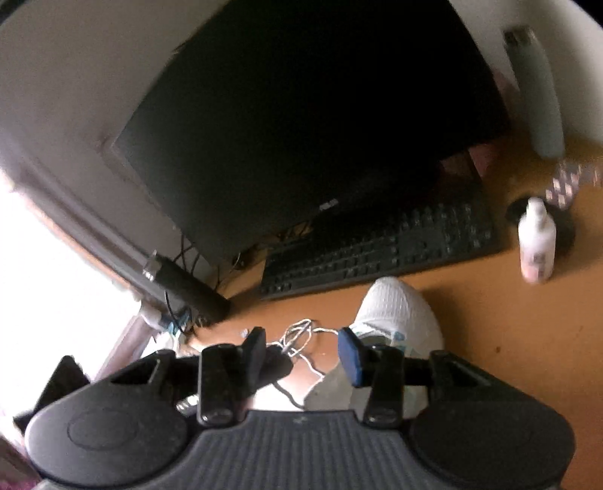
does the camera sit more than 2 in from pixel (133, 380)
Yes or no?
Yes.

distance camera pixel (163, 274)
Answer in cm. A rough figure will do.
That's 52 cm.

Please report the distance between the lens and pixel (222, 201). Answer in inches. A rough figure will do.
About 17 in from the camera.

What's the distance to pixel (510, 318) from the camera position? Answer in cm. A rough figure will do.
It's roughly 25 cm from the lens.

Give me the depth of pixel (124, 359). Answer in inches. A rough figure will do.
Its depth is about 30 in.

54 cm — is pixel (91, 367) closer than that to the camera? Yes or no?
No.

